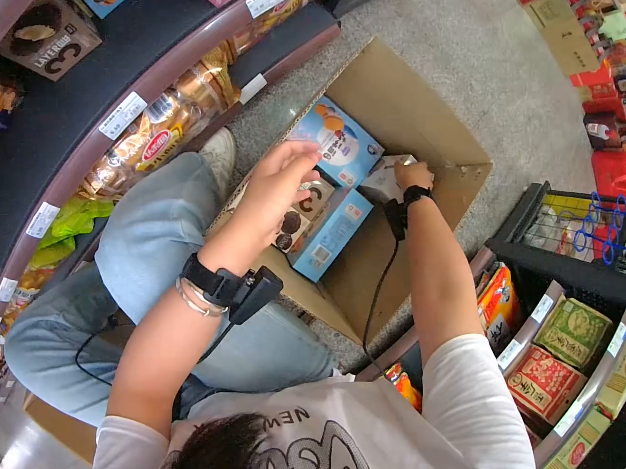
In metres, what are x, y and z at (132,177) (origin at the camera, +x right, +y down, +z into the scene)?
(-0.351, -0.108, 0.484)

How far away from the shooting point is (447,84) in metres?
0.86

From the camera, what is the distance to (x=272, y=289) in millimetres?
312

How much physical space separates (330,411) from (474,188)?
16.74 inches

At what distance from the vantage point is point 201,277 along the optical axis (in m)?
0.26

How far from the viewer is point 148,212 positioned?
0.31m

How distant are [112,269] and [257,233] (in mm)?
179

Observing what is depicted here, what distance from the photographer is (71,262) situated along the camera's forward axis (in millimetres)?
578

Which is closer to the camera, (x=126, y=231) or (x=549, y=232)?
(x=126, y=231)

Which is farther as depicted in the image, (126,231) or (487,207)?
(487,207)

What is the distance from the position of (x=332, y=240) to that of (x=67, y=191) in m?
0.56

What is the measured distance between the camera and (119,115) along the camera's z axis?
33.1 cm

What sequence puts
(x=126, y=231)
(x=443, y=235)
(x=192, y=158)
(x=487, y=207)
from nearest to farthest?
(x=126, y=231)
(x=443, y=235)
(x=192, y=158)
(x=487, y=207)

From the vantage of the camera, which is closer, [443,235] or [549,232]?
[443,235]

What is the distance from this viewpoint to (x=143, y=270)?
0.28 meters

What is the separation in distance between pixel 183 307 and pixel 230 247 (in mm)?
77

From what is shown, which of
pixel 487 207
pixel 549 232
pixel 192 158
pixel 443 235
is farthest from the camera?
pixel 487 207

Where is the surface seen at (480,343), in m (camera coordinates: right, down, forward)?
(0.169, 0.111, 0.244)

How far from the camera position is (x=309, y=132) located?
2.321 feet

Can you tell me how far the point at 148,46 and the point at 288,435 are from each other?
0.52m

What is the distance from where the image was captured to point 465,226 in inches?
38.76

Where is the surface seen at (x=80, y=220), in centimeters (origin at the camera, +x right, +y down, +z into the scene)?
(-47.6, -2.2, 46.2)

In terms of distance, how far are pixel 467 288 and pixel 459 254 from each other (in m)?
0.05
